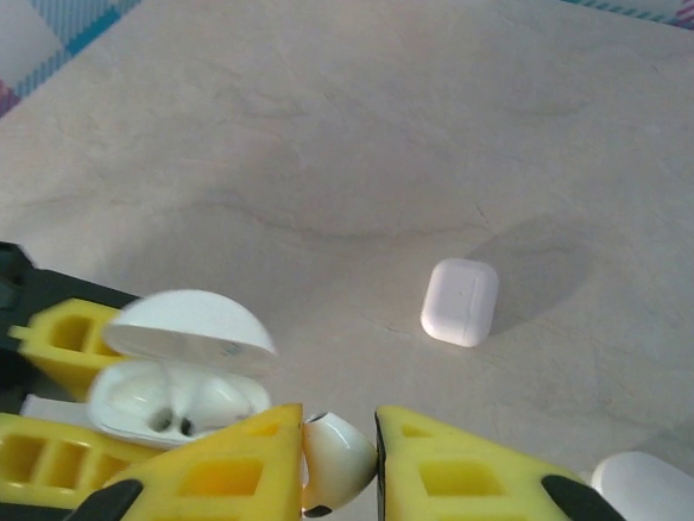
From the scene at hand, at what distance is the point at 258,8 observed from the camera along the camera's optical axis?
0.53m

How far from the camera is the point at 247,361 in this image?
5.03 inches

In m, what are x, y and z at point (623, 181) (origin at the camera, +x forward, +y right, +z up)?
(0.352, 0.207, 0.059)

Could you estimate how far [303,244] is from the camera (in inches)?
14.59

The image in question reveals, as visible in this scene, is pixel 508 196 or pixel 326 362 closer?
pixel 326 362

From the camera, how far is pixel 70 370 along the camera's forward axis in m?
0.13

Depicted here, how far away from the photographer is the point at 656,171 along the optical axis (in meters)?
0.35

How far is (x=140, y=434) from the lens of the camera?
0.12 m

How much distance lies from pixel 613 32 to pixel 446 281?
303 millimetres

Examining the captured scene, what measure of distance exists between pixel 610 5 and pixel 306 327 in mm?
428

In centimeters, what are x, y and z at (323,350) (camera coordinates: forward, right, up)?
(32.7, -1.6, -6.3)

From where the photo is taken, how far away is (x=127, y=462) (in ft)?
0.41

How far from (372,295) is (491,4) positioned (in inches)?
13.29

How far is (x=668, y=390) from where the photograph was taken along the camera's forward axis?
282 millimetres

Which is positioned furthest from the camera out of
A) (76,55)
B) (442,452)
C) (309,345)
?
(76,55)

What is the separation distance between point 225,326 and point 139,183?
1.182ft

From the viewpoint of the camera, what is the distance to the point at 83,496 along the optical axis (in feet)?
0.38

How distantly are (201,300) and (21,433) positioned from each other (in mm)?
54

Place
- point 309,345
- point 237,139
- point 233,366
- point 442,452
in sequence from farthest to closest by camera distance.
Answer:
point 237,139, point 309,345, point 233,366, point 442,452

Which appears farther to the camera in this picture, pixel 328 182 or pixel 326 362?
pixel 328 182

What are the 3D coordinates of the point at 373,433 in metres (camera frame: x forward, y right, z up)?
(0.296, 0.017, -0.109)

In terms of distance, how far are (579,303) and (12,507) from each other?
31.3 cm

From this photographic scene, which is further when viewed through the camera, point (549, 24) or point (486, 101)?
point (549, 24)
